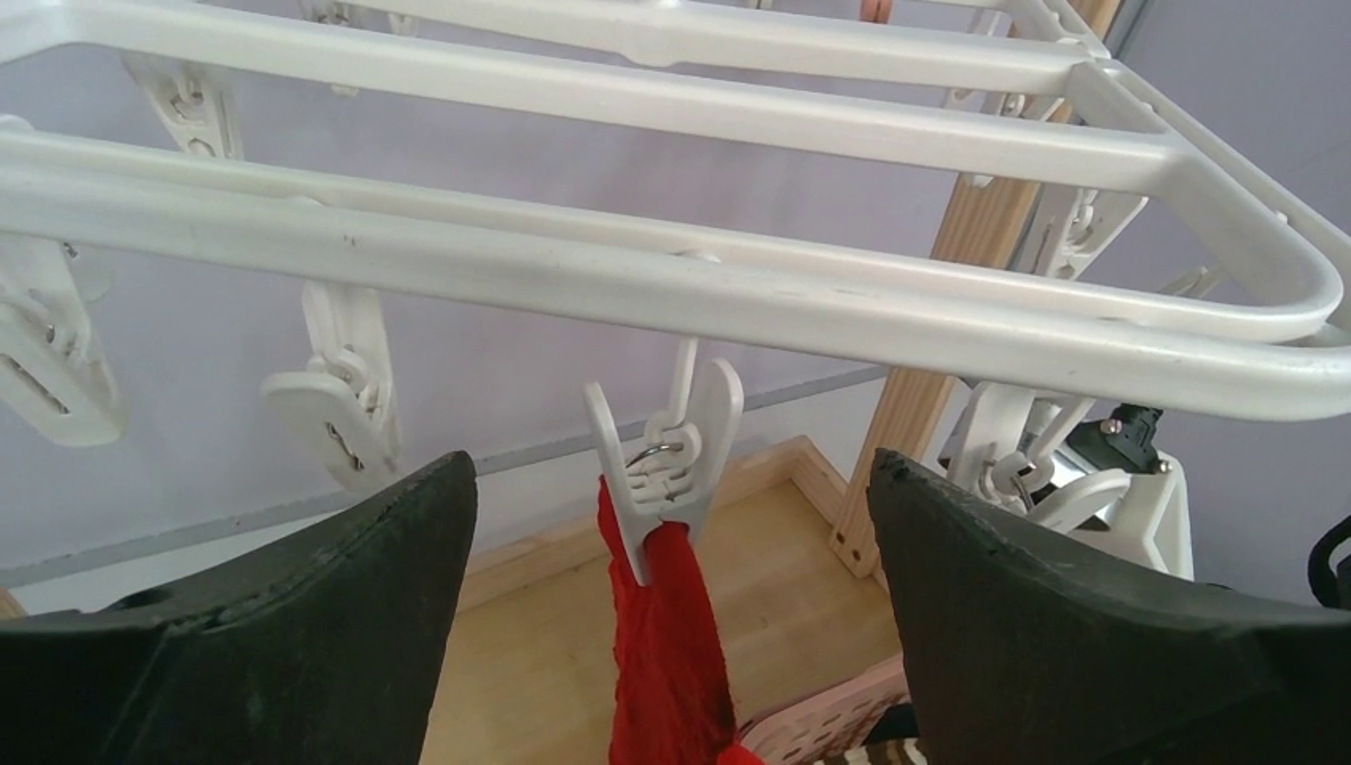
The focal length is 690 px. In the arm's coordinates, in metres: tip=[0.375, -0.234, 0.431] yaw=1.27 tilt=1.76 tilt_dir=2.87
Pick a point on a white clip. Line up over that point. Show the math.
White clip: pixel (185, 88)
Where the gripper would land: (671, 466)
Error right in the image: about -0.157 m
Error up in the image: about 0.119 m
Image right, in the arm's axes = (cos(yaw), sin(yaw)) = (cos(1.27), sin(1.27)) = (0.296, 0.955)
Image up, in the arm's axes = (-sin(yaw), cos(yaw)) = (-0.955, 0.296)
Move = error right * image right + error up * image up = -0.157 * (0.296, 0.955) + 0.119 * (-0.955, 0.296) = (-0.160, -0.115) m
Target = tip + move = (0.375, -0.234) + (-0.160, -0.115) = (0.215, -0.349) m
Distance to move = sqrt((-0.160)^2 + (-0.115)^2) = 0.197 m
Lined up before the move (within 0.02 m)? 0.197 >= 0.02, so no
